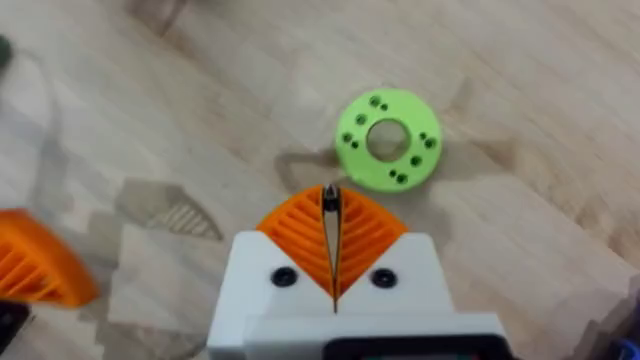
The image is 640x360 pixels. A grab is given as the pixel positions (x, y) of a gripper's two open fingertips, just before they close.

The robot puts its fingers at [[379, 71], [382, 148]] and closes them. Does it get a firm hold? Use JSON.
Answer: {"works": true}

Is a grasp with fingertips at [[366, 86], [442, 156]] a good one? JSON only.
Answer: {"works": true}

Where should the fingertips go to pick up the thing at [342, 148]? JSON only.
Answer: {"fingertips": [[387, 143], [410, 197]]}

